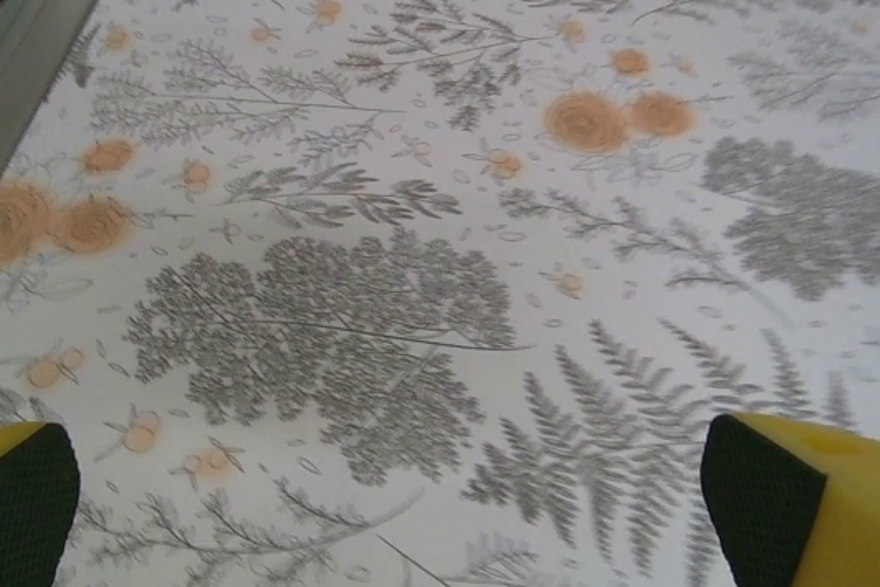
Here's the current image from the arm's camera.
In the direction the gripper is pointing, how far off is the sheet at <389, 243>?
Estimated 18.2 centimeters.
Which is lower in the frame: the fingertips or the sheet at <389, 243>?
In the frame, the fingertips appear lower than the sheet at <389, 243>.
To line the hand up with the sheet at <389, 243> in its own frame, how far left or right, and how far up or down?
It's 0.4 centimeters right and 6.6 centimeters down in the gripper's frame.
